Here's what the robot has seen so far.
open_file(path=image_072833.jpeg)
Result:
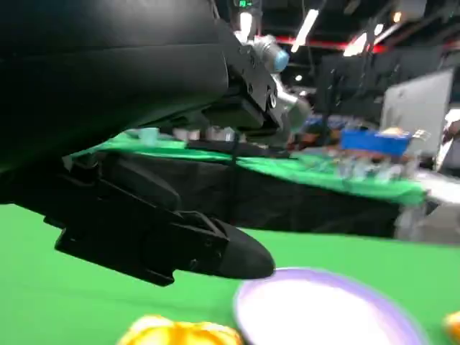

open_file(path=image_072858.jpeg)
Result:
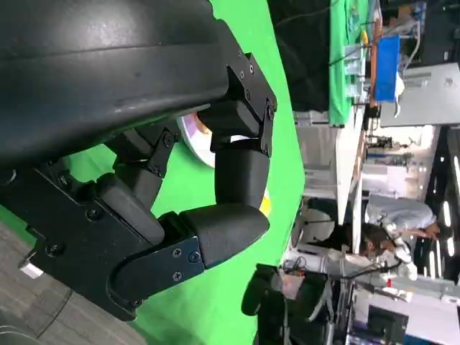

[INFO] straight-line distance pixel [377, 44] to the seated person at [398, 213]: 2681 mm
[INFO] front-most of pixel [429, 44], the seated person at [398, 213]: Pixel [429, 44]
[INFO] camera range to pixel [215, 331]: 471 mm
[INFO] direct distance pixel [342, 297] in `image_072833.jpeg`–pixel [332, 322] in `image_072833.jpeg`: 53 mm
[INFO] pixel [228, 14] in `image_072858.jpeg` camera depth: 459 mm
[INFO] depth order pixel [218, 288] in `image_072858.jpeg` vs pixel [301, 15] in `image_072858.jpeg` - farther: Pixel [301, 15] in `image_072858.jpeg`
